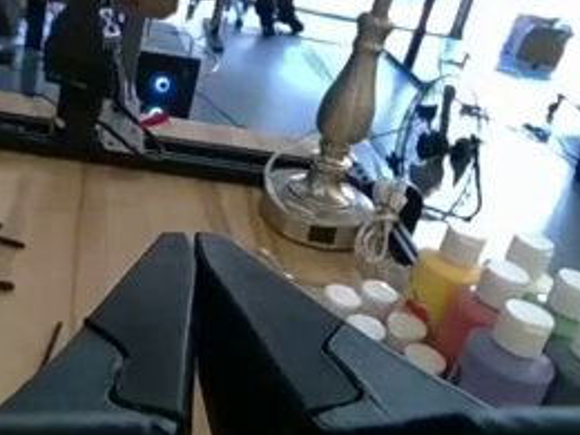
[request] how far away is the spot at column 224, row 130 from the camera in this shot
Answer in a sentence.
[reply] From where the picture was taken, the spot at column 224, row 130 is about 101.8 cm away.
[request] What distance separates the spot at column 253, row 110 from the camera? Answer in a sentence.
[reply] The depth of the spot at column 253, row 110 is 341.5 cm.
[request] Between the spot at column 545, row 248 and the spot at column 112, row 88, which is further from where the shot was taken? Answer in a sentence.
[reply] Measured from the camera, the farther of the spot at column 112, row 88 and the spot at column 545, row 248 is the spot at column 112, row 88.
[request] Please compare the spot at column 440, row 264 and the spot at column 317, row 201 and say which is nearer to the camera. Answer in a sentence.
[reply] Of the spot at column 440, row 264 and the spot at column 317, row 201, the one in front from the camera's view is the spot at column 440, row 264.
